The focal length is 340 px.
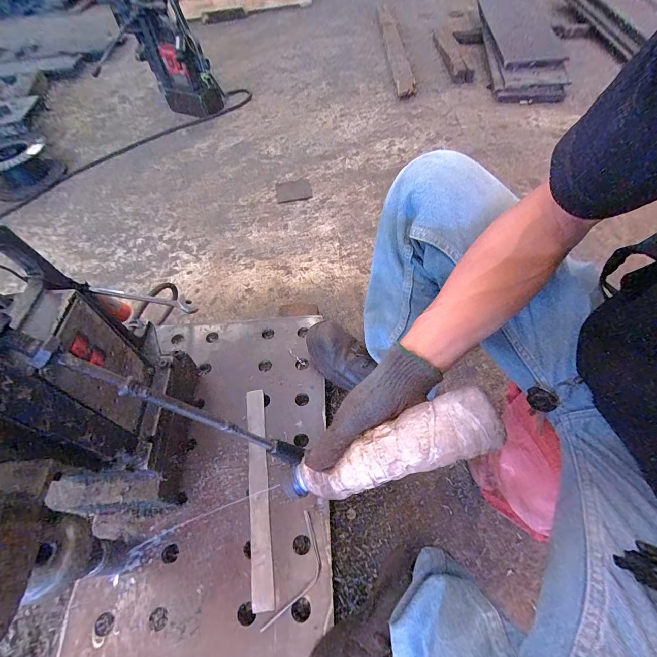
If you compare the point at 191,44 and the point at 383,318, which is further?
the point at 191,44

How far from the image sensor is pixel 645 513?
10.97 inches

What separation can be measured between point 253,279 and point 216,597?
0.696 metres

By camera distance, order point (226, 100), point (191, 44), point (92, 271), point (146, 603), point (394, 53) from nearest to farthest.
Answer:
point (146, 603) → point (92, 271) → point (191, 44) → point (226, 100) → point (394, 53)

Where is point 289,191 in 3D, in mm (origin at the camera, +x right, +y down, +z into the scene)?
(-135, -474, 1166)

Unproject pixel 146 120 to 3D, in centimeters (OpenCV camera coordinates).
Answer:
(-80.8, -92.7, 150.0)

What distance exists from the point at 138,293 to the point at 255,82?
1433 mm

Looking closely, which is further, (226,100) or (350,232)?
(226,100)

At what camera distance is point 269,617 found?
453mm

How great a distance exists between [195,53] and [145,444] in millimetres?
1600

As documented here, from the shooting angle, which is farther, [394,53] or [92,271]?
[394,53]

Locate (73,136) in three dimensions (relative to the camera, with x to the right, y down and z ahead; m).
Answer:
(-1.098, -0.828, 1.454)

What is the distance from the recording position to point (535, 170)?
1177mm

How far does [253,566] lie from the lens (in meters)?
0.486

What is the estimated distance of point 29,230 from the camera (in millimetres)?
1136

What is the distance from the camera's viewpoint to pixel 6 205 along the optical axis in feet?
3.837

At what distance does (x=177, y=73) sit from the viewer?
1.371m

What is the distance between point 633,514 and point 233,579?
48.1 cm

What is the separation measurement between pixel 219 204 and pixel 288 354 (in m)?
0.729

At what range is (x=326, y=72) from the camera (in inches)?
72.23

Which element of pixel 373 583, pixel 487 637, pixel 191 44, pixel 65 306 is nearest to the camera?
pixel 487 637

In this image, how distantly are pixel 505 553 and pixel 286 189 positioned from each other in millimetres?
1147

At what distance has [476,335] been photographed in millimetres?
349
